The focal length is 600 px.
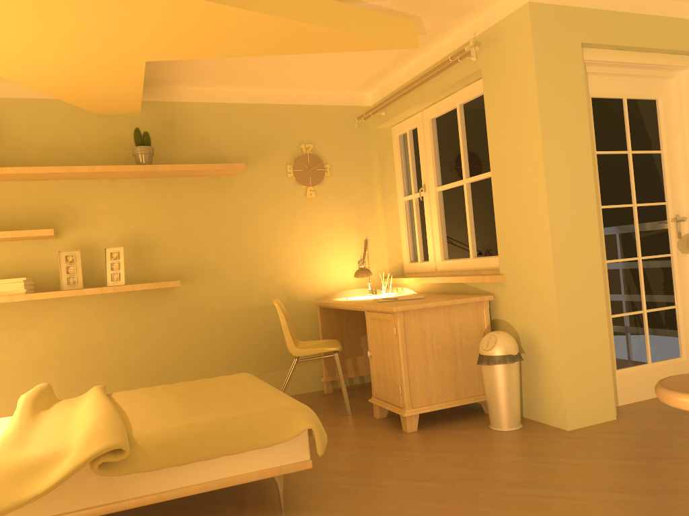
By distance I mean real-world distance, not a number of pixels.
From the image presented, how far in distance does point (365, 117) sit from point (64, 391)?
3032mm

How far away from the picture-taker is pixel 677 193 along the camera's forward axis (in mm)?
3816

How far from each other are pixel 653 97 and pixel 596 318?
156 cm

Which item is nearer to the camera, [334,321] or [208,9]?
[208,9]

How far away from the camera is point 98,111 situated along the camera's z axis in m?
4.01

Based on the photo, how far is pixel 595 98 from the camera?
3.61 metres

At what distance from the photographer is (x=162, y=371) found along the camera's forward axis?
4.30m

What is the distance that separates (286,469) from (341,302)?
197 cm

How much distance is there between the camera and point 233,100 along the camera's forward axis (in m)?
4.59

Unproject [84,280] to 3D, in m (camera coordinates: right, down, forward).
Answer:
(-1.80, 0.16, 4.14)

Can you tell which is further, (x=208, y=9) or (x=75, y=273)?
(x=75, y=273)

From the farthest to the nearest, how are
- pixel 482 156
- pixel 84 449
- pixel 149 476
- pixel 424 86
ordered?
pixel 424 86
pixel 482 156
pixel 149 476
pixel 84 449

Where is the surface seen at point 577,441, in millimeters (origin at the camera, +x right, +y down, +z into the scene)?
(1167, 918, 2987)

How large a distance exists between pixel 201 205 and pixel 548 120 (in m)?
2.53

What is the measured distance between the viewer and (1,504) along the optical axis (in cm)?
192

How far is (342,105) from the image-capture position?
4.94 m

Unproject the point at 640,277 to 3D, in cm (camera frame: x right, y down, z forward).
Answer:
(183, 12, 368)

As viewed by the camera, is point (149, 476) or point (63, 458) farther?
point (149, 476)

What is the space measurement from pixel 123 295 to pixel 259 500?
2182 mm

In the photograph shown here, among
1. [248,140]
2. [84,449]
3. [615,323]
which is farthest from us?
[248,140]

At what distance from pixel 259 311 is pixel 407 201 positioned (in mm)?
1496

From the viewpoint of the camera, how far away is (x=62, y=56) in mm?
3007

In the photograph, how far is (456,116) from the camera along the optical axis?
13.7ft
